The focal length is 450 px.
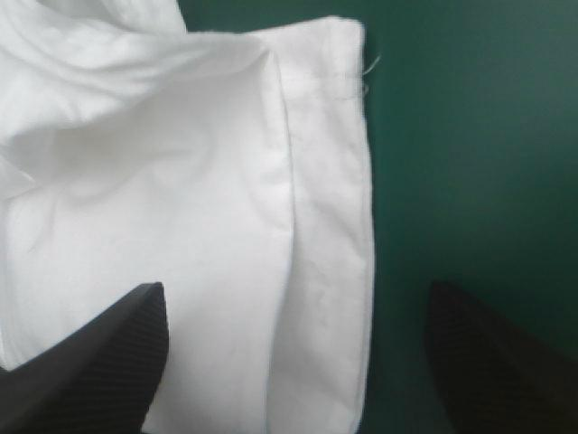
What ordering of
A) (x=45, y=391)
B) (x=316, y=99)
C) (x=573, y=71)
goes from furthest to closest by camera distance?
(x=316, y=99) > (x=573, y=71) > (x=45, y=391)

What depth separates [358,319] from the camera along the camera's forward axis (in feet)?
0.458

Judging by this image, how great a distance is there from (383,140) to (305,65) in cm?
3.5

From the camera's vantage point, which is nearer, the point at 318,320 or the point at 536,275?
the point at 536,275

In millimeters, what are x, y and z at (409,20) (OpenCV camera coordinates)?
(36, -52, 134)

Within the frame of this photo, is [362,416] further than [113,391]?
Yes

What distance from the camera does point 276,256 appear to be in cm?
14.9

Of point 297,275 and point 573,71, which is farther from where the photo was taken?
point 297,275

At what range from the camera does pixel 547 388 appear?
0.071 meters

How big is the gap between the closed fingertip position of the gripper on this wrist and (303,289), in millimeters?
26

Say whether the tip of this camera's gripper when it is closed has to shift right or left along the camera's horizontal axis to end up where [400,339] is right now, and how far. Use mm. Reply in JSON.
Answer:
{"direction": "right", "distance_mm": 33}

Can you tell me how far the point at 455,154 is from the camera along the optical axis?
0.423ft

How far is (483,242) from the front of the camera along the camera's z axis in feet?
0.403

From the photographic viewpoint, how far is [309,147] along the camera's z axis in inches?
5.78

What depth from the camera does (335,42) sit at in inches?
5.43

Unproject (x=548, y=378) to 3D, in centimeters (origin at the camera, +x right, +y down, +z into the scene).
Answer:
(4.3, 3.0, 7.4)

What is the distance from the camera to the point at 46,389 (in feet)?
0.236

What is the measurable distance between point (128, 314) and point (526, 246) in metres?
0.099

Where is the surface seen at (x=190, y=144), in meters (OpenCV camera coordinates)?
(-0.037, -0.019, 0.167)

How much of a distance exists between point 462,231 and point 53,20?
0.416ft

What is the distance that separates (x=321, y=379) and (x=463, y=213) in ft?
0.228

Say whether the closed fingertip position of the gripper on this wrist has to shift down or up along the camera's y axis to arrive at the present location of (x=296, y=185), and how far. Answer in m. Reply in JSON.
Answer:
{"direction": "up", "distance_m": 0.036}

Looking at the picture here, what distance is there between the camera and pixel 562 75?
0.112 m

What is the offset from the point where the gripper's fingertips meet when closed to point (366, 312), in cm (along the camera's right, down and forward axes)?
(2.3, 0.4, 1.6)

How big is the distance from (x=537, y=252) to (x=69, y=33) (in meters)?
0.136

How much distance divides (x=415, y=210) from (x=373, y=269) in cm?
2.2

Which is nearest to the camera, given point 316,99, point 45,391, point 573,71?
point 45,391
